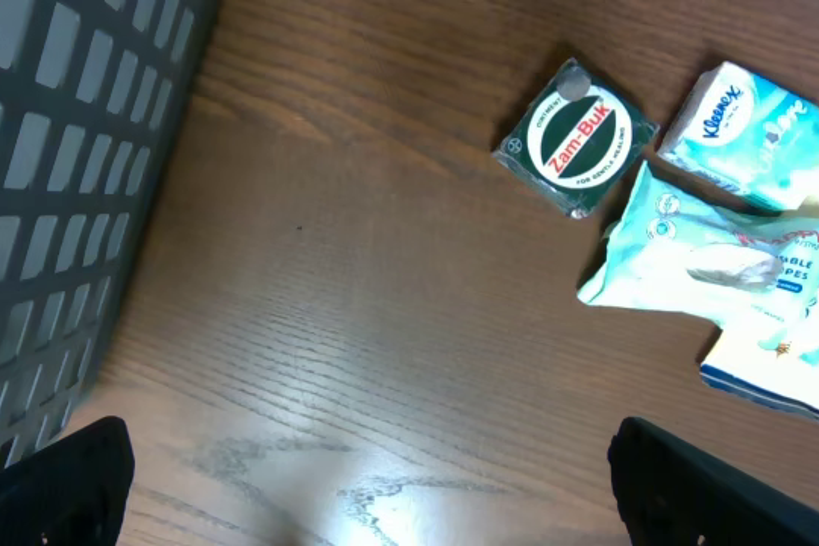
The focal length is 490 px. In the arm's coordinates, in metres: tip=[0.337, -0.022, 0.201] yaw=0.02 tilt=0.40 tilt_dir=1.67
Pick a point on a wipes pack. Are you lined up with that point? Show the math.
Wipes pack: pixel (751, 137)
Spot straight below the gripper: (376, 308)
Error right in the picture ≈ 0.197 m
Error up in the picture ≈ 0.097 m
Picture right, in the arm's axes = (cos(yaw), sin(yaw)) = (cos(0.02), sin(0.02)) = (1.000, 0.020)
Picture up, in the arm's axes = (-sin(yaw), cos(yaw)) = (-0.020, 1.000)
Move = error right × picture right + error up × picture up = 0.197 × (1.000, 0.020) + 0.097 × (-0.020, 1.000) = (0.195, 0.101) m
Goal = tip + move = (0.337, -0.022) + (0.195, 0.101) = (0.532, 0.079) m
Length of the move = √(0.195² + 0.101²) = 0.220 m
Lined up (within 0.02 m)? 0.220 ≥ 0.02, so no
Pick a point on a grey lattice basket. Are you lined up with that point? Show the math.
Grey lattice basket: pixel (34, 85)
Spot straight below the gripper: (376, 308)
Error right in the picture ≈ -0.106 m
Error up in the picture ≈ 0.088 m
Picture right, in the arm's axes = (cos(yaw), sin(yaw)) = (cos(0.02), sin(0.02)) = (1.000, 0.020)
Picture up, in the arm's axes = (-sin(yaw), cos(yaw)) = (-0.020, 1.000)
Move = error right × picture right + error up × picture up = -0.106 × (1.000, 0.020) + 0.088 × (-0.020, 1.000) = (-0.108, 0.086) m
Goal = tip + move = (0.337, -0.022) + (-0.108, 0.086) = (0.229, 0.064) m
Length of the move = √((-0.108)² + 0.086²) = 0.138 m
Lined up (within 0.02 m)? 0.138 ≥ 0.02, so no
